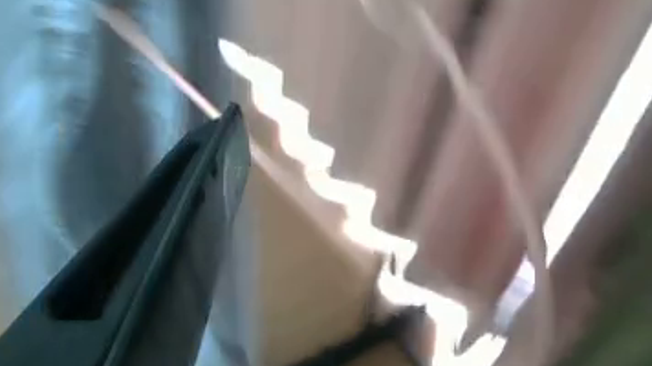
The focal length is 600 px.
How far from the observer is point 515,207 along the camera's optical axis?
2.920ft

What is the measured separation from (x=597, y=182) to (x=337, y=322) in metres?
0.626

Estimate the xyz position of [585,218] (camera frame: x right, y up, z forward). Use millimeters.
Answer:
(362, -51, 787)

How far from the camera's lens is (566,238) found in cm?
82.8

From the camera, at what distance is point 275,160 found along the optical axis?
1467 millimetres

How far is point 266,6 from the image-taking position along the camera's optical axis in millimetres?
1209

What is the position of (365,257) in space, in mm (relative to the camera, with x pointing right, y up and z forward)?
(89, -160, 1294)

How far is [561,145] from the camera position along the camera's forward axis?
77.4 centimetres

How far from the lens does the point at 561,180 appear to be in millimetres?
793

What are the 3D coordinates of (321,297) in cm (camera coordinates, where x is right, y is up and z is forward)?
(-0.4, -23.2, 123.1)

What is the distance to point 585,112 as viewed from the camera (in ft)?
2.373

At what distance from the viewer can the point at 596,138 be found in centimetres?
72.2

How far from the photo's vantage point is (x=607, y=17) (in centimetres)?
63.5
